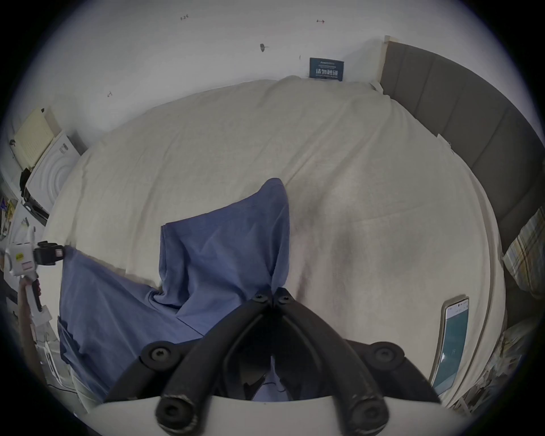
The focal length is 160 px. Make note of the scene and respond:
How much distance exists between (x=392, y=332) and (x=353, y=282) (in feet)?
0.267

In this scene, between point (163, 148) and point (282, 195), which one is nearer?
point (282, 195)

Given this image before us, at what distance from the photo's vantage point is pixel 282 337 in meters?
0.076

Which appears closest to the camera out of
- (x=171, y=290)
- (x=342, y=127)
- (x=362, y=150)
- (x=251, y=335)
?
(x=251, y=335)

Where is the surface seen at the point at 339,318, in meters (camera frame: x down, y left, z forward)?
(0.100, -0.067, 0.133)

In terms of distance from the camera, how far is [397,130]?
266 millimetres

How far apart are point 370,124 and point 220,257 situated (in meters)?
0.390

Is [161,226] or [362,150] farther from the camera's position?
[362,150]

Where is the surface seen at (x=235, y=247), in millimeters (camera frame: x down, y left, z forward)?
(30, 37, 158)

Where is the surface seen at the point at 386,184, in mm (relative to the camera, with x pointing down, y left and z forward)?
(-51, -170, 198)

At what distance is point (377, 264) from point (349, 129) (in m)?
0.263

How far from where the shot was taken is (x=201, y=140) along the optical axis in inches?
11.76

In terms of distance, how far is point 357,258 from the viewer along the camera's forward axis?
0.158 metres

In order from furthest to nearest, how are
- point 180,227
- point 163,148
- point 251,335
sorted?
point 163,148
point 180,227
point 251,335

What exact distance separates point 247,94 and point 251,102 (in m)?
0.111

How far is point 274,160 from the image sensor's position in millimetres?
238

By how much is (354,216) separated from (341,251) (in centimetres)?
4.9

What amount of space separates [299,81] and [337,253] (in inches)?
27.90

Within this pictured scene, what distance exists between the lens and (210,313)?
0.135 metres

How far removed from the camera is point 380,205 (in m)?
0.184

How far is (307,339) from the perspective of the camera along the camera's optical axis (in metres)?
0.056

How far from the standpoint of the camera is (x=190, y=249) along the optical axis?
16.8 centimetres

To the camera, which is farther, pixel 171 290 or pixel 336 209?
pixel 336 209
